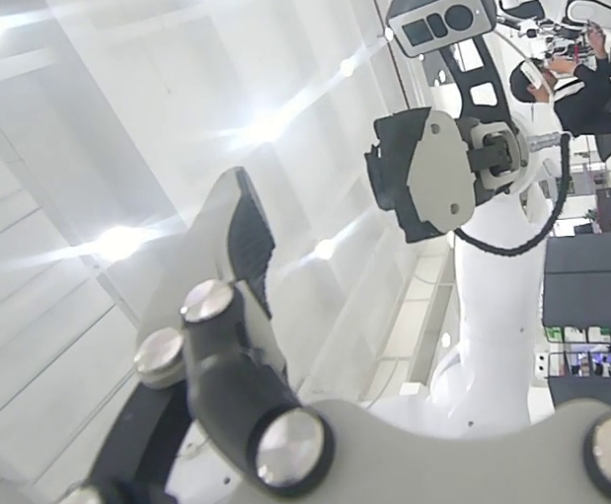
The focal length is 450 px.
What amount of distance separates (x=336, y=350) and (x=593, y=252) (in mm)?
3793

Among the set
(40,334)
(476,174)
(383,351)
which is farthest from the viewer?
(383,351)

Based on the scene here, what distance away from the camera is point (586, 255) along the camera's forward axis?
4083 millimetres

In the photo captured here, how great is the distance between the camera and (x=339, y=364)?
22.175ft

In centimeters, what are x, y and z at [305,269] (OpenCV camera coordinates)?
(6.7, 19.7, 639.3)

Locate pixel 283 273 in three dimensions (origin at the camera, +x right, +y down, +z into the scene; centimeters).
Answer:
(-19.5, 22.7, 624.2)

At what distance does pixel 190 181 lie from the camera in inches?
215.52

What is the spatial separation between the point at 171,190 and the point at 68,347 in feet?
5.248

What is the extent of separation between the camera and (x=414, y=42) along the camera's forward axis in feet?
0.833

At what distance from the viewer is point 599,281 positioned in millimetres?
3981

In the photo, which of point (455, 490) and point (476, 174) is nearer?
point (455, 490)

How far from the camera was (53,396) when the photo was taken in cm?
536.9

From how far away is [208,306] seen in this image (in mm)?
91

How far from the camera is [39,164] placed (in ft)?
16.608

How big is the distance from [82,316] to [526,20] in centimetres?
493.4

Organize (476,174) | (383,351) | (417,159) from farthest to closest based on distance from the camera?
(383,351) > (476,174) > (417,159)

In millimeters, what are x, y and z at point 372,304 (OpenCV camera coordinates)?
(1035, 759, 6966)

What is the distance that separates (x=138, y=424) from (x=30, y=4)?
18.528 ft

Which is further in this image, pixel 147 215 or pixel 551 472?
pixel 147 215

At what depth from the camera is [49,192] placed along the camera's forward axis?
5.155 metres

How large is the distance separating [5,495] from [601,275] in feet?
17.507

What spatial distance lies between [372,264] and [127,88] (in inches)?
150.53

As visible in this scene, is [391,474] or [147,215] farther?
[147,215]
